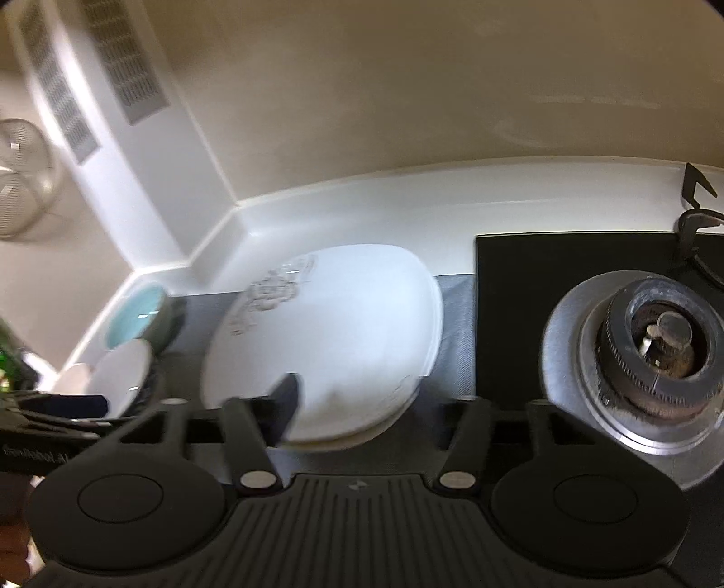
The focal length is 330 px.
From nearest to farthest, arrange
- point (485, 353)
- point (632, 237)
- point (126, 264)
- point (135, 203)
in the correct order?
1. point (485, 353)
2. point (632, 237)
3. point (135, 203)
4. point (126, 264)

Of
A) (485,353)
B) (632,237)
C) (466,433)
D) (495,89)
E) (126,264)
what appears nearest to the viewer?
(466,433)

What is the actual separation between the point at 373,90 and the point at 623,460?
16.20 inches

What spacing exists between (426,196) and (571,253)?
7.81 inches

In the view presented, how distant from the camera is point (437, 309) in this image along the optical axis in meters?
0.253

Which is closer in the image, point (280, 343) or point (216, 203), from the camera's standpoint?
point (280, 343)

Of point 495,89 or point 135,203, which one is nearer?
point 495,89

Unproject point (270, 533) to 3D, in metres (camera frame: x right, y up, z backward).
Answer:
(-0.014, -0.036, -0.042)

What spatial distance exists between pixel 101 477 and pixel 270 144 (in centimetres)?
46.5

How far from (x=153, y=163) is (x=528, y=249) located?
0.466 m

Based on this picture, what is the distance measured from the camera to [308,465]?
22.7 cm

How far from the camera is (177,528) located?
0.039 metres

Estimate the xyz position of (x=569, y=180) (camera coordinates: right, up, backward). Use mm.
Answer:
(261, 153, -341)

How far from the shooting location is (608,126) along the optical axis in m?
0.285

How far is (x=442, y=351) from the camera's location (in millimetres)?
255

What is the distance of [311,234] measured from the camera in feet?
1.545

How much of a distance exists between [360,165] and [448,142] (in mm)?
121

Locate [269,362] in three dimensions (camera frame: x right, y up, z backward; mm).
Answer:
(-84, -55, -303)

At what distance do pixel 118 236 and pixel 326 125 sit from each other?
35.5cm

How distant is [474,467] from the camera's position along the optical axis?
6.1 cm

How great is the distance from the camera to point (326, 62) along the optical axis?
0.325m

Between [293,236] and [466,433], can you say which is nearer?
[466,433]

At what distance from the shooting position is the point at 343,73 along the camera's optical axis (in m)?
0.334
